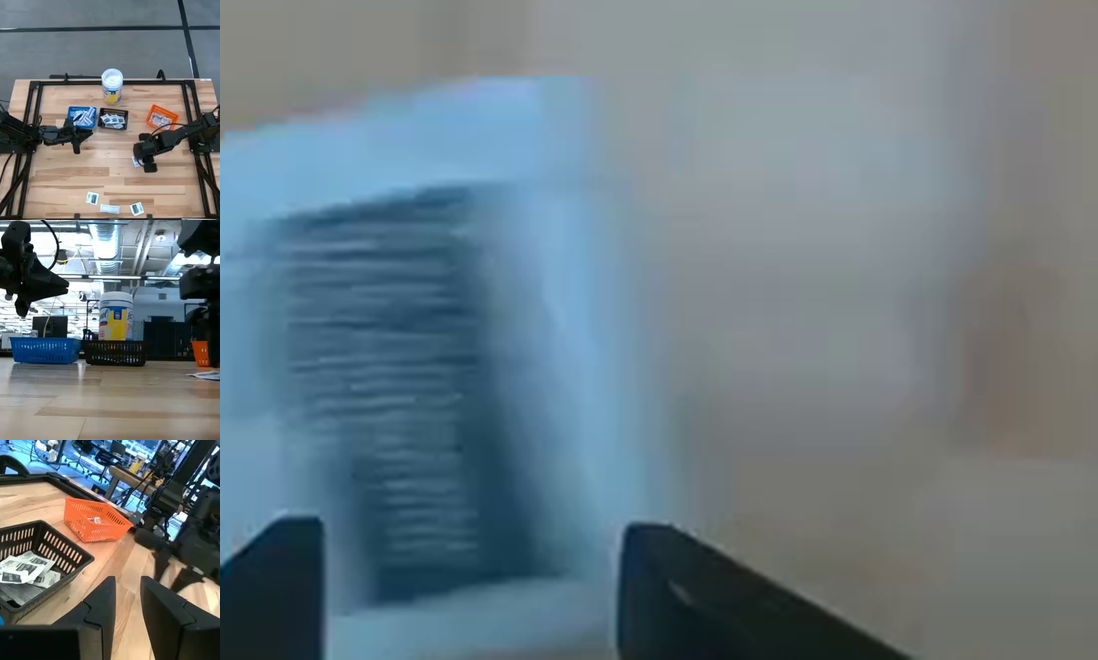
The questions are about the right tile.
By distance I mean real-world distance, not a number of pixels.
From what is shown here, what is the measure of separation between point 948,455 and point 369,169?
0.192 ft

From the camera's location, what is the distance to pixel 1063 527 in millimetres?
127

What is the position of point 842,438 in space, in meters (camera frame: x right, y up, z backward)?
(0.016, -0.010, -0.124)

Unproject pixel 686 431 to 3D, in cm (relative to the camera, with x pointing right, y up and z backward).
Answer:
(0.2, -0.9, -12.1)

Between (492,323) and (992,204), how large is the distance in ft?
0.15

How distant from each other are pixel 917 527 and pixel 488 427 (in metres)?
0.04

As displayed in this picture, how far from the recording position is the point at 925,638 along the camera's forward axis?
0.12 metres

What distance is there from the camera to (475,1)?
0.12 metres

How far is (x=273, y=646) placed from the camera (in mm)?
78

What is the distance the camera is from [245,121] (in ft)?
0.37

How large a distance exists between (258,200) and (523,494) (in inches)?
1.43

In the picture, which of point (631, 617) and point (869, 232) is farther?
point (869, 232)

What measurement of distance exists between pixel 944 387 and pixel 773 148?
2.7cm

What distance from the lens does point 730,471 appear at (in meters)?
0.12

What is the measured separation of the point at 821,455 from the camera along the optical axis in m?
0.12

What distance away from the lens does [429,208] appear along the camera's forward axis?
0.380 ft

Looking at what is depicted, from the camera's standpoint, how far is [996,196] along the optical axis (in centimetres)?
12.6

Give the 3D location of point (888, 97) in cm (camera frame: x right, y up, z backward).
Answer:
(2.0, 2.1, -12.4)
